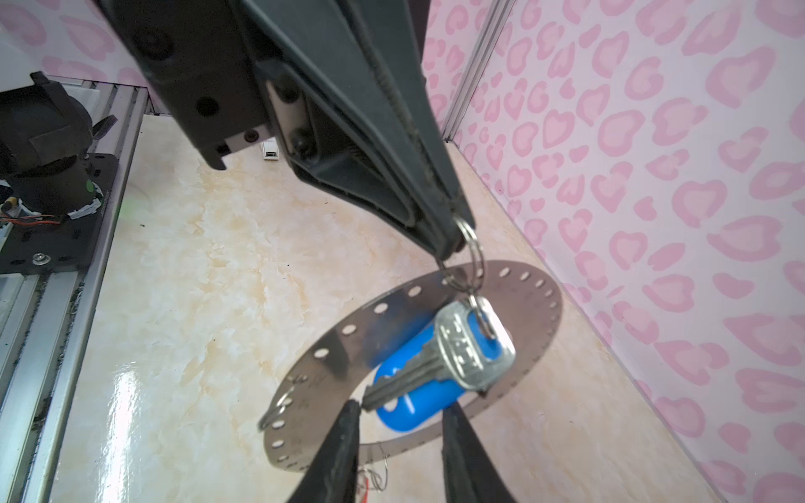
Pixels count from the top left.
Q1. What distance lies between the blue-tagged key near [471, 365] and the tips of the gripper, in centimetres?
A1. 3.1 centimetres

